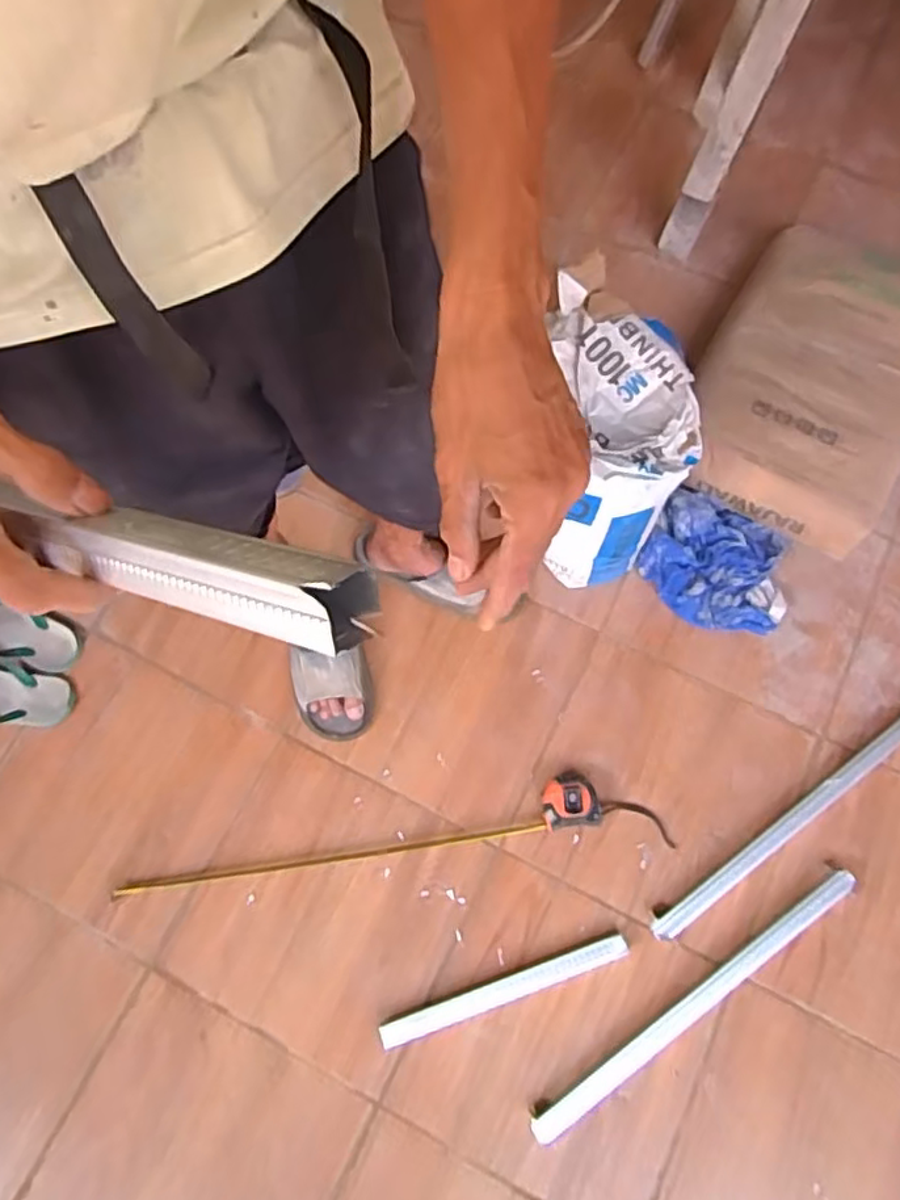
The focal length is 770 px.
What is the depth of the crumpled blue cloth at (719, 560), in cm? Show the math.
Edge pixels: (650, 533), (786, 611)
Physical size ≈ 27.3 cm
Size in the image = √((786 - 650)² + (611 - 533)²) = 157 px
Distance from the camera = focal length · physical size / size in the image = 770 · 27.3 / 157 = 133.9 cm
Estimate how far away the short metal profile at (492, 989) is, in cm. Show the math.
Edge pixels: (380, 1039), (626, 942)
Physical size ≈ 39.3 cm
Size in the image = √((626 - 380)² + (1039 - 942)²) = 264 px
Distance from the camera = focal length · physical size / size in the image = 770 · 39.3 / 264 = 114.6 cm
